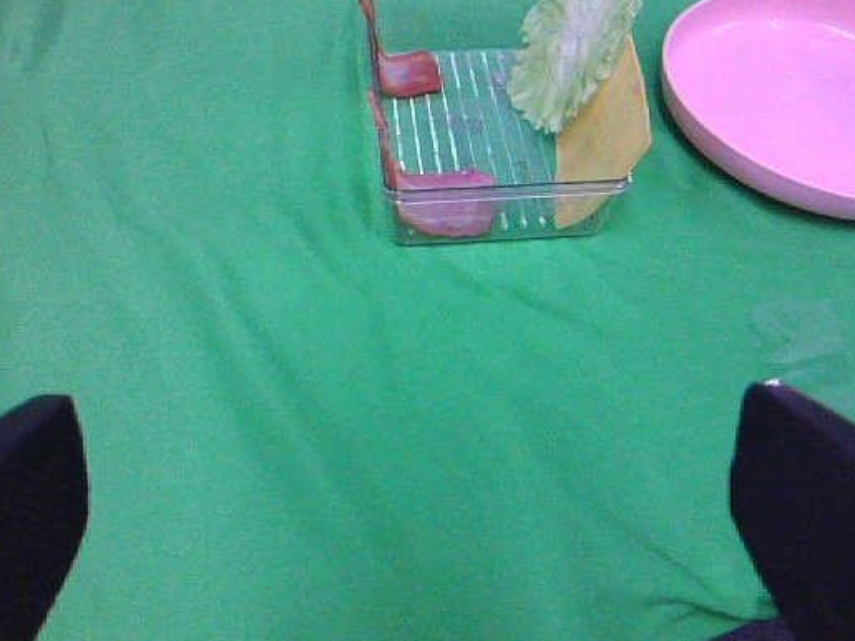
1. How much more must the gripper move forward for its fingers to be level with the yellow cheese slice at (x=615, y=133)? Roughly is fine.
For the fingertips to be even with the yellow cheese slice at (x=615, y=133), the arm must advance 33 cm.
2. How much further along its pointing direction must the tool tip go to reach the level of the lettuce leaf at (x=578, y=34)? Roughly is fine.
The lettuce leaf at (x=578, y=34) lies ahead of the gripper tips, along the gripper axis, by 41 cm.
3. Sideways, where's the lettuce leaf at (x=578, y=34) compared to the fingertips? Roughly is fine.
In the left-right direction, the lettuce leaf at (x=578, y=34) is displaced from the claw by 11 cm to the right.
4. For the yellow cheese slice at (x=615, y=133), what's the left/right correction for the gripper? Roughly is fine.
The lateral shift required before the jaws line up with the yellow cheese slice at (x=615, y=133) is 12 cm to the right.
